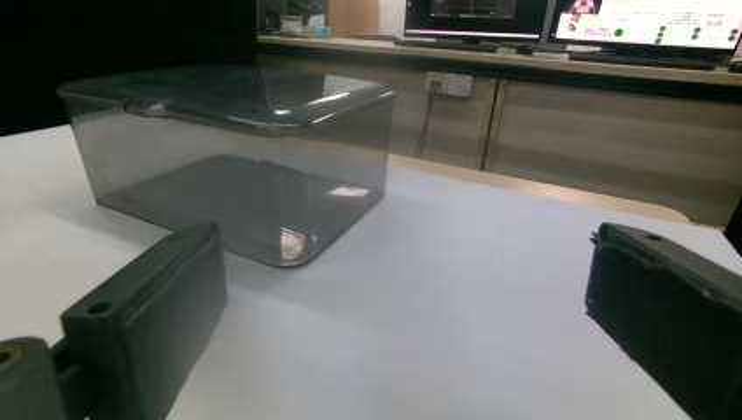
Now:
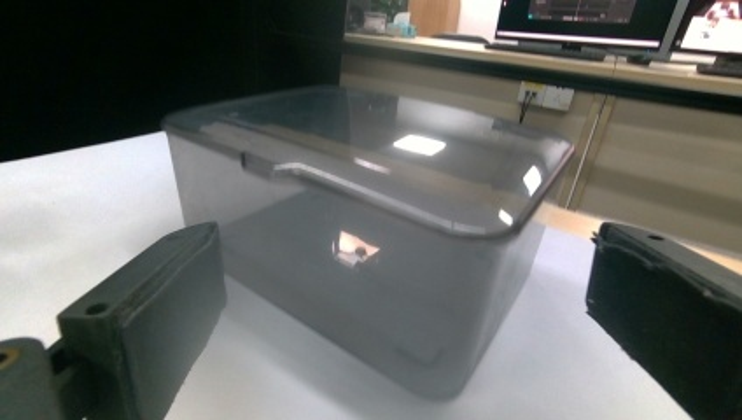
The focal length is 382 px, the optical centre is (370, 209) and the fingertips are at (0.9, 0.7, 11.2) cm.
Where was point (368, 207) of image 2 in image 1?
[219, 127]
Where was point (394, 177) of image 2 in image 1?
[244, 105]
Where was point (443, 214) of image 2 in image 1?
[259, 119]
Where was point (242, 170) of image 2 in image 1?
[127, 116]
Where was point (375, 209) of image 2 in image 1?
[220, 128]
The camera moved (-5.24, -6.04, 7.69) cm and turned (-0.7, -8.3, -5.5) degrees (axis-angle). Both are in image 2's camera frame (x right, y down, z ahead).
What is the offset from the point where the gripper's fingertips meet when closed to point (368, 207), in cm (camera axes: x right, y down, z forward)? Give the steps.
Match in image 1: (219, 127)
Lens distortion: small
Without the rotation = (219, 127) rotated by (0.7, 8.3, 5.5) degrees = (288, 115)
Disparity in y = 115 - 207 = -92 px
Pixels from centre = 115 - 209 = -94 px
Depth = (focal length × move down - pixels from centre × move ahead) / disparity = (382 × (-6.04) - (-94) × 7.69) / (-92) = (-2307.28 - (-722.86)) / (-92) = -1584.42 / (-92) = 17.2 cm
Right of the camera = (x - centre x) × depth / focal length = (368 - 370) × 17.2 / 382 = -0.1 cm
Down from the camera = (y - centre y) × depth / focal length = (207 - 209) × 17.2 / 382 = -0.1 cm
Offset = (right, down, depth) - fingertips = (-0.1, -0.1, 17.2) - (0.9, 0.7, 11.2) = (-1.0, -0.8, 6.0) cm
Between the fingers? no
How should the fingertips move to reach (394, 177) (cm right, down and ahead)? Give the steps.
Match in image 1: (244, 105)
Lens distortion: small
Without the rotation = (244, 105) rotated by (0.7, 8.3, 5.5) degrees = (313, 95)
Disparity in y = 95 - 177 = -82 px
Pixels from centre = 95 - 209 = -114 px
Depth = (focal length × move down - pixels from centre × move ahead) / disparity = (382 × (-6.04) - (-114) × 7.69) / (-82) = (-2307.28 - (-876.66)) / (-82) = -1430.62 / (-82) = 17.4 cm
Right of the camera = (x - centre x) × depth / focal length = (394 - 370) × 17.4 / 382 = 1.1 cm
Down from the camera = (y - centre y) × depth / focal length = (177 - 209) × 17.4 / 382 = -1.5 cm
Offset = (right, down, depth) - fingertips = (1.1, -1.5, 17.4) - (0.9, 0.7, 11.2) = (0.2, -2.2, 6.2) cm
Between the fingers? no
